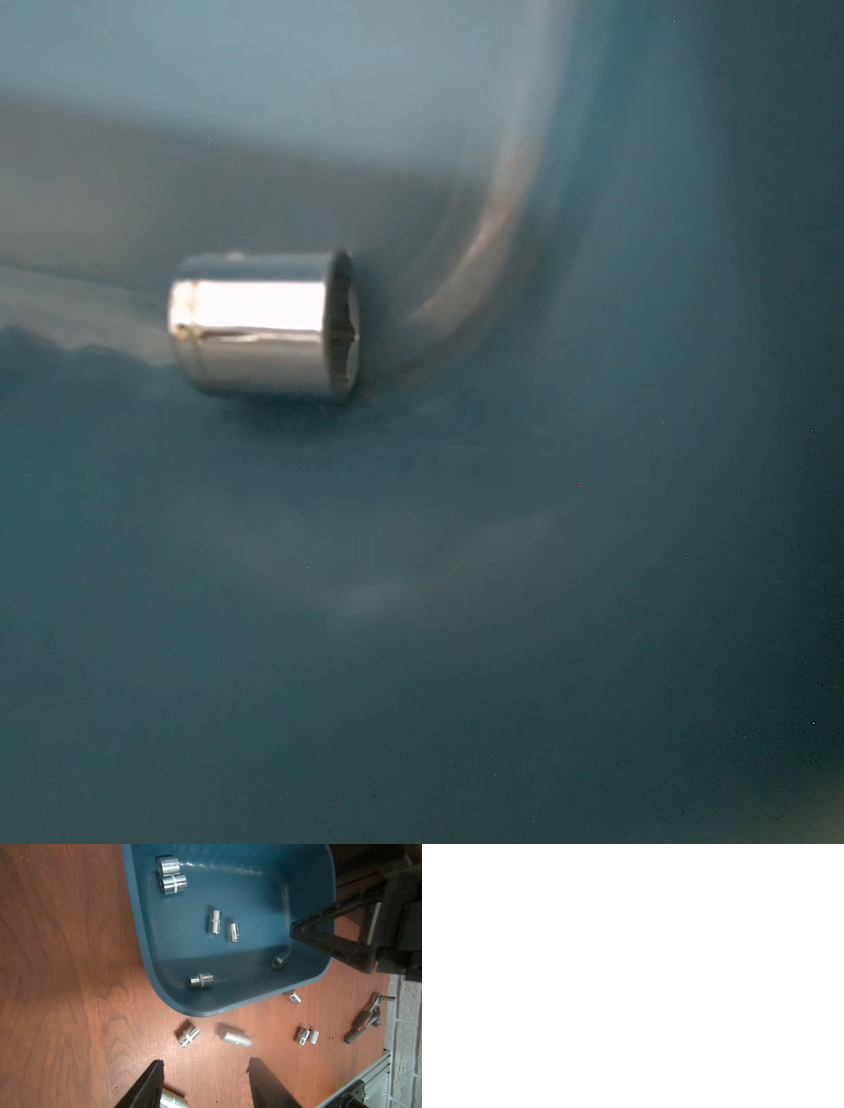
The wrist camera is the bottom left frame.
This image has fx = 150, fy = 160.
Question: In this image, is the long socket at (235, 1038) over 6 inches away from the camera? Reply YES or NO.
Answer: YES

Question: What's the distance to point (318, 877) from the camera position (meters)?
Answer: 0.200 meters

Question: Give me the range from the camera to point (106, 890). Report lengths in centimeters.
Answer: 14.3 centimeters

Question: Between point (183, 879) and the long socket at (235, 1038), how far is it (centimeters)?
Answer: 19.3 centimeters

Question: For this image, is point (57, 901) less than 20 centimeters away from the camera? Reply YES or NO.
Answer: YES

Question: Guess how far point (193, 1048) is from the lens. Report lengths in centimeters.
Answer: 19.8 centimeters

